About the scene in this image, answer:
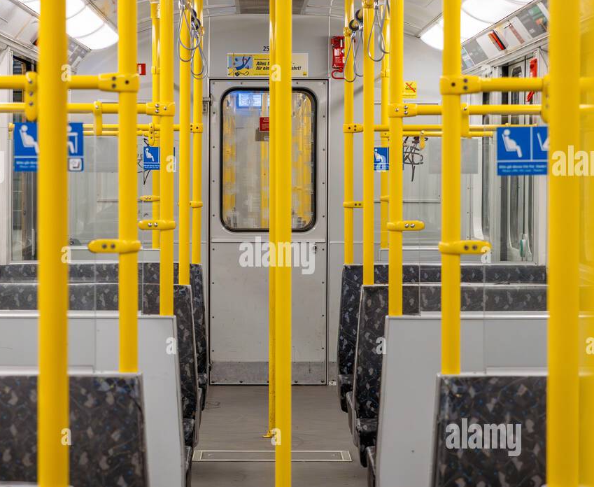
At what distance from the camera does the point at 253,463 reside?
228 inches

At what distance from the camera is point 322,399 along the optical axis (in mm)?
7822

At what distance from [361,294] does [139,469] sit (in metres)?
2.78

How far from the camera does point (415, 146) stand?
26.6 ft

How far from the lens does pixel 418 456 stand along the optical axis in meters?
4.01

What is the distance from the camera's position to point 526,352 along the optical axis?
3034 mm

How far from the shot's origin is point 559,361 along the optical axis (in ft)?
5.78

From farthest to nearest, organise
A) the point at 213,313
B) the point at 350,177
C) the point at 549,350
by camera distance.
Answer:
1. the point at 213,313
2. the point at 350,177
3. the point at 549,350

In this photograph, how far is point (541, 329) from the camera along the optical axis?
309cm

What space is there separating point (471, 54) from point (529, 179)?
4.48 metres

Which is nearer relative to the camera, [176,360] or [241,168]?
[176,360]

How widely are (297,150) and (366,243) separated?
3.18 meters

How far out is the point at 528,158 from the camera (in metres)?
2.85

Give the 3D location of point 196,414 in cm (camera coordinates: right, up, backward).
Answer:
(-53, -90, -524)

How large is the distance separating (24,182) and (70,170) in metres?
0.78

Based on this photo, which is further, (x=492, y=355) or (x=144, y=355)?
(x=144, y=355)

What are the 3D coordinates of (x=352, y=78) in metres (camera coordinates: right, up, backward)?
(0.33, 0.99, -6.07)

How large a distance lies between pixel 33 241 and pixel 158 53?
1520 mm

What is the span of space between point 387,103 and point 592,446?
3737 millimetres

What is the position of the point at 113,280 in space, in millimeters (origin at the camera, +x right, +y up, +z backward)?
(-977, -199, -5306)

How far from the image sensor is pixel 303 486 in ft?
17.4

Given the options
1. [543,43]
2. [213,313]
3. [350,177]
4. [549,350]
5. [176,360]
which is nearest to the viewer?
[549,350]

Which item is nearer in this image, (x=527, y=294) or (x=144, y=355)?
(x=527, y=294)
